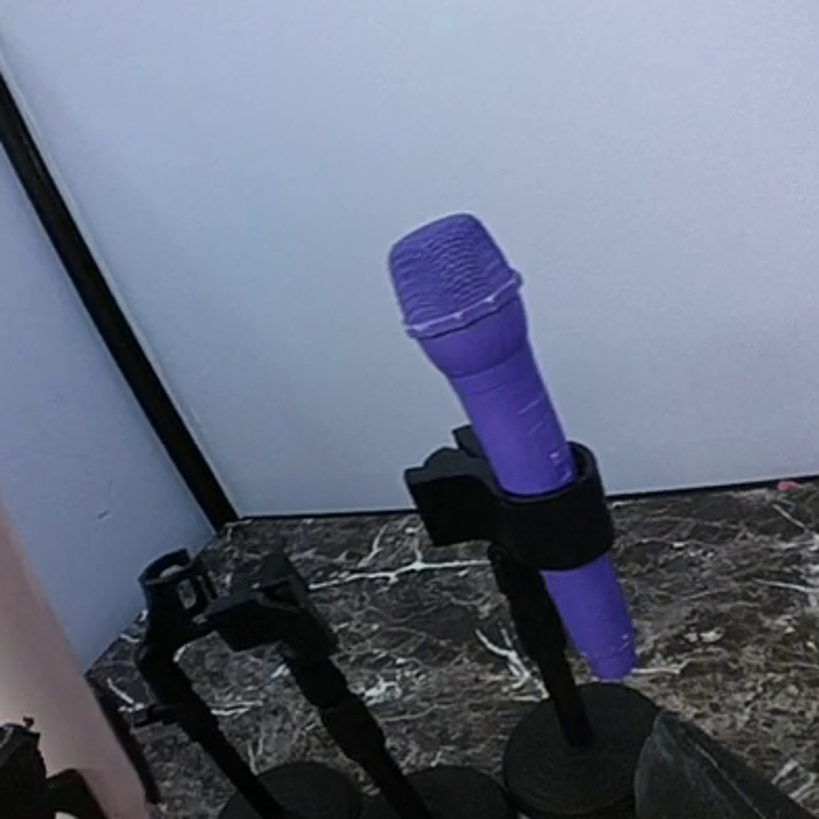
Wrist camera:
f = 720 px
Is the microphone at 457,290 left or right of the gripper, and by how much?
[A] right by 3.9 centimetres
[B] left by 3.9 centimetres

[A]

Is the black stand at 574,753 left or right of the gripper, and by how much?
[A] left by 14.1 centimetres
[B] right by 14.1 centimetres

[B]

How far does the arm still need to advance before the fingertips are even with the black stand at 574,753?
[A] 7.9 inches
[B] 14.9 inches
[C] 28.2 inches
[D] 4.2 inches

[A]

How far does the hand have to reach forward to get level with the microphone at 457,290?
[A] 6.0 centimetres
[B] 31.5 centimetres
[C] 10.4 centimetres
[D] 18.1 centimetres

[D]

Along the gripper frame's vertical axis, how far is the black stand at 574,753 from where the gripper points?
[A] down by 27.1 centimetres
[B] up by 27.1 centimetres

[A]

